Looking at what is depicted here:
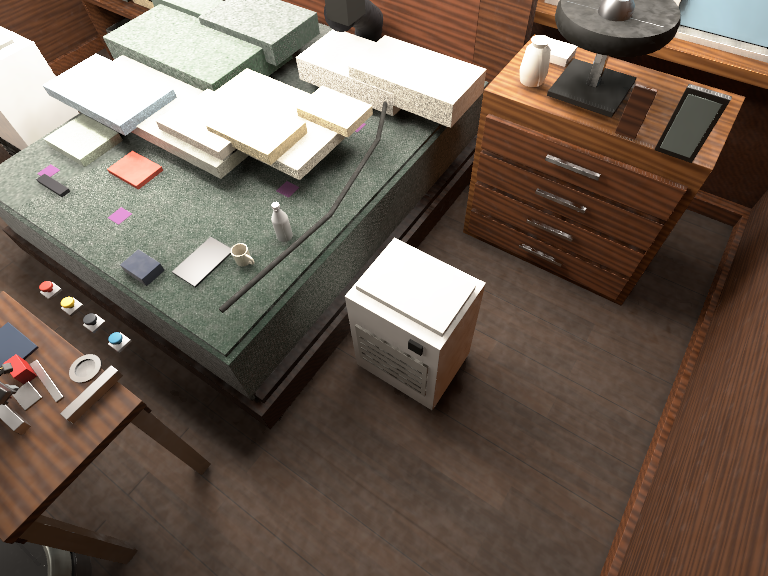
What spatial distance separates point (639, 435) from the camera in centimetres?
225.1

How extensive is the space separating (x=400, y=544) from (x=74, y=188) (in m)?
2.224

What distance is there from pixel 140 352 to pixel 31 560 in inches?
39.61

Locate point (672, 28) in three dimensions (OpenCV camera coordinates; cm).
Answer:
(101.2, -91.0, 174.8)

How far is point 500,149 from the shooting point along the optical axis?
2.318 meters

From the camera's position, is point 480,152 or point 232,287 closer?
point 232,287

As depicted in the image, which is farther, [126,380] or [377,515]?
[126,380]

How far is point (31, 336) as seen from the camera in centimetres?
177.8

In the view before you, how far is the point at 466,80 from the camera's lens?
93.83 inches

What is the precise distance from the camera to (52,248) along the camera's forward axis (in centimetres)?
237.3

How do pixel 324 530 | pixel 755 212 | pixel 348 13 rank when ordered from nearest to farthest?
pixel 324 530
pixel 348 13
pixel 755 212

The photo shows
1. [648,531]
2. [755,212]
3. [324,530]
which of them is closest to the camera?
[648,531]

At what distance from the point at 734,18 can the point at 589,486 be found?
2.178 meters

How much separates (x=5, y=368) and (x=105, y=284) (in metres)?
0.784

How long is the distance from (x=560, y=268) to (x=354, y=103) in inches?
53.48

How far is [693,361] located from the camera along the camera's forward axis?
2337mm

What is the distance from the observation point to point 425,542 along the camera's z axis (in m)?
2.036

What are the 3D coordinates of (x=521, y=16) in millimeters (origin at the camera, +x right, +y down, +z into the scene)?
(683, -1348, 2474)

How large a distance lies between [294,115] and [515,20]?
47.75 inches

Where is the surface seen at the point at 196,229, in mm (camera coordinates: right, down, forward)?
(-843, -263, 2239)

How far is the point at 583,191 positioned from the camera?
87.88 inches

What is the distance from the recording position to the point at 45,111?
9.594 ft
